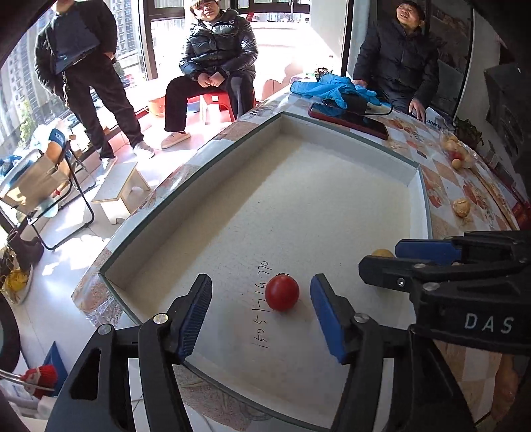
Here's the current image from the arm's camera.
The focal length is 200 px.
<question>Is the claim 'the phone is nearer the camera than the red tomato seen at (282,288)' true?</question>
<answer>no</answer>
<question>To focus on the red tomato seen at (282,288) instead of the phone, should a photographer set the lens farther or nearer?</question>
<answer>nearer</answer>
